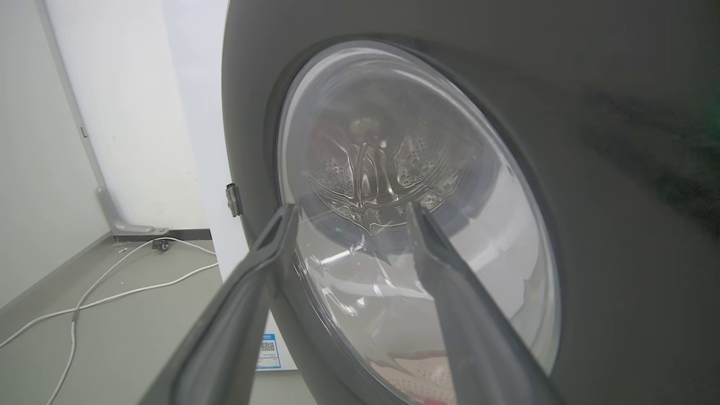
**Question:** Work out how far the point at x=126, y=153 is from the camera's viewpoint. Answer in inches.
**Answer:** Looks like 38.6 inches.

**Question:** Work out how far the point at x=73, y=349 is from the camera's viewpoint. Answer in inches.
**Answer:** Looks like 26.7 inches.

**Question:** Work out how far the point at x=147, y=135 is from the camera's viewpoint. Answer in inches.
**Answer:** Looks like 37.6 inches.

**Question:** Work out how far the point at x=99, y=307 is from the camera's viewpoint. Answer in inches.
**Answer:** Looks like 31.9 inches.

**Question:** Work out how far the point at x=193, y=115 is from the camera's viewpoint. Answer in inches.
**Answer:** Looks like 14.8 inches.

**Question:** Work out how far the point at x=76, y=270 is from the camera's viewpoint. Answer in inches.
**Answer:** Looks like 36.1 inches.

